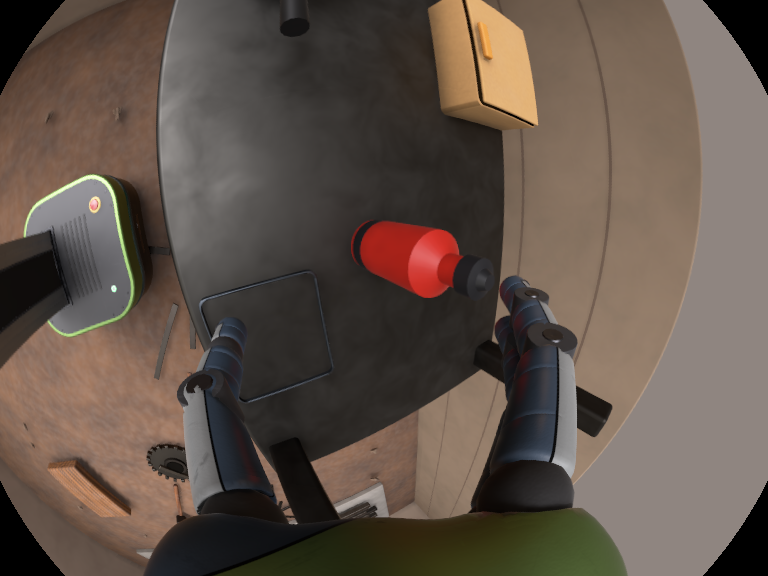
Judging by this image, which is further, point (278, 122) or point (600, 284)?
point (600, 284)

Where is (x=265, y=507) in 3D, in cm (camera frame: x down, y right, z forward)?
(4.8, -2.6, 3.8)

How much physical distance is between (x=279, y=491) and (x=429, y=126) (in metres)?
2.205

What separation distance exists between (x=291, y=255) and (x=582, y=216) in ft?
2.717

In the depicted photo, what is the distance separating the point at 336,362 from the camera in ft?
1.052

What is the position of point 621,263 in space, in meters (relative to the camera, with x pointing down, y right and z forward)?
(-0.073, 0.711, 0.543)

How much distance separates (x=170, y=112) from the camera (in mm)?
139

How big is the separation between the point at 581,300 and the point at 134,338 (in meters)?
1.740

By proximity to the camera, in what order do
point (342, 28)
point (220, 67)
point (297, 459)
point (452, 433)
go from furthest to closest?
point (452, 433)
point (297, 459)
point (342, 28)
point (220, 67)

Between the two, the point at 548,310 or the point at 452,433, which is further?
the point at 452,433

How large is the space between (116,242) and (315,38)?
2.571 ft

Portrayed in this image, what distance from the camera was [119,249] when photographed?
475 millimetres

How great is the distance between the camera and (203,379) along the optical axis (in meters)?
0.071

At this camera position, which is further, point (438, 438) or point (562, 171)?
point (438, 438)

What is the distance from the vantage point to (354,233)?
0.282m

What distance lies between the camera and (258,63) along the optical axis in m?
0.165

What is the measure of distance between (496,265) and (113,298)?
3.466 ft

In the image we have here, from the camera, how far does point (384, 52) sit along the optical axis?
22.3 cm

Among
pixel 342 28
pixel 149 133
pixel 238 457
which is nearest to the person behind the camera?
pixel 238 457

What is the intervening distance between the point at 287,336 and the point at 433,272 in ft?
0.583

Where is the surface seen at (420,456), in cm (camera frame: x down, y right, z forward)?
(161.4, 35.0, 210.3)

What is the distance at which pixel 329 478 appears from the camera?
1619mm

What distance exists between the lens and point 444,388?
1.574 feet
